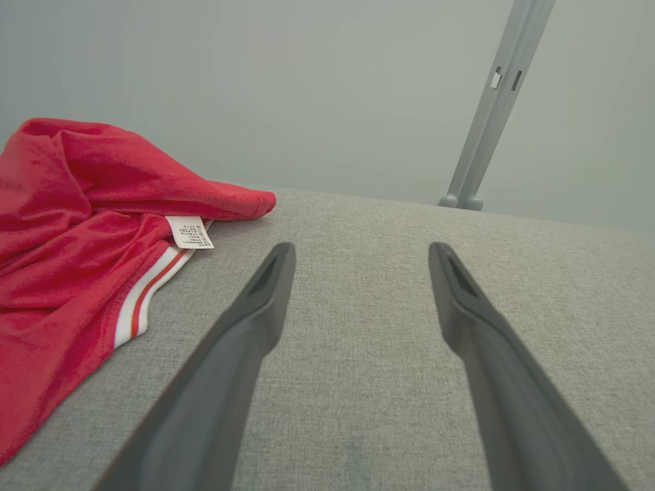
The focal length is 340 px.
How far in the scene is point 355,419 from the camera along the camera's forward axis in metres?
0.168

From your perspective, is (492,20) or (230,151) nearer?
(492,20)

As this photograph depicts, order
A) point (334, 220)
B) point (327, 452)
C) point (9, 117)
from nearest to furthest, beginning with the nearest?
point (327, 452) → point (334, 220) → point (9, 117)

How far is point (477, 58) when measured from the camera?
21.93 inches

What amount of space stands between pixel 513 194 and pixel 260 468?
75.8cm

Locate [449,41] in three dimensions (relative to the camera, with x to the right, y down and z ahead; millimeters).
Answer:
(209, -351, 543)

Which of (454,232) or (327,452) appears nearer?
(327,452)

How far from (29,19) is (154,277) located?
612mm

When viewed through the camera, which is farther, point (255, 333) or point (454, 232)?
point (454, 232)

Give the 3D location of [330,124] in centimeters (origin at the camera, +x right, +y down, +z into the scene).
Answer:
(0.6, -23.1, 62.7)

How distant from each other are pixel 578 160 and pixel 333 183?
1.742 ft

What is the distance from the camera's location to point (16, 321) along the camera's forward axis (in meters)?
0.173

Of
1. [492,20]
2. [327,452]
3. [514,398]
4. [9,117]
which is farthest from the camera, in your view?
[9,117]

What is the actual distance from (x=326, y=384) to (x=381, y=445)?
0.040 meters

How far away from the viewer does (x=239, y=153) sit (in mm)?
660

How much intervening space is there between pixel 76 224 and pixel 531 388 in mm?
239

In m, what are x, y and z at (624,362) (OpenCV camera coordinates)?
(0.202, 0.080, 0.210)

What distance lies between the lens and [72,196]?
200 mm

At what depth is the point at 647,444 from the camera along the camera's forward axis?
16.7 cm

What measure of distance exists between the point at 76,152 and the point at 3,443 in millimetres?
152

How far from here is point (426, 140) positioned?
0.645 meters

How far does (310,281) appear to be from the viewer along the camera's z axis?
0.243 m

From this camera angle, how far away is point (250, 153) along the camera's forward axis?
660 millimetres
